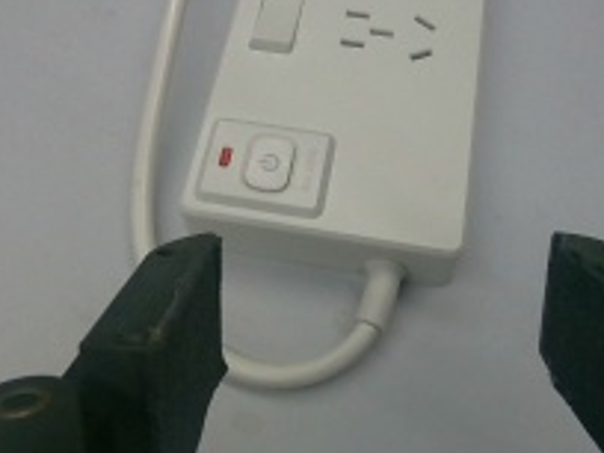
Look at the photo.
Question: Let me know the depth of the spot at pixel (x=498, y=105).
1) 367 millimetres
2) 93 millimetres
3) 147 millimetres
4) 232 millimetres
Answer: 4

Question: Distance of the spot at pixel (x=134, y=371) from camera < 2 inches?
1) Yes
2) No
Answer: 2

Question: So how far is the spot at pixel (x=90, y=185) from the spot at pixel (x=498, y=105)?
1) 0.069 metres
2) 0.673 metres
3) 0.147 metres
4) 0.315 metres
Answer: 3

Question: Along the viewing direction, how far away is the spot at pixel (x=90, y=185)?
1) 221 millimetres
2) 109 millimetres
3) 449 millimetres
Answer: 1

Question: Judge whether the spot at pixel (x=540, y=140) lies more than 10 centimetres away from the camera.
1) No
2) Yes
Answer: 2

